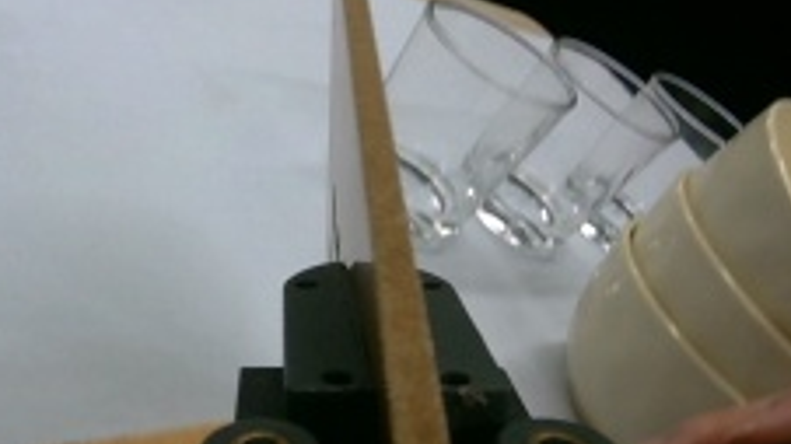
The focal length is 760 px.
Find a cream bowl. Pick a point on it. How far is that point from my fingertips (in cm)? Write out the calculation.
Where the fingertips would meet: at (363, 324), depth: about 11.4 cm
Cream bowl: at (757, 358), depth: about 23.7 cm
Ahead = object depth - fingertip depth = 23.7 - 11.4 = 12.3 cm
Right of the fingertips: about 13.4 cm
Down from the fingertips: about 1.9 cm
Straight-line distance = sqrt(ahead^2 + right^2 + down^2) = sqrt(12.3^2 + 13.4^2 + 1.9^2) = 18.3 cm
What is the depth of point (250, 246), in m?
0.28
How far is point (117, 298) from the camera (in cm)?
23.4
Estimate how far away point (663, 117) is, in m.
0.38
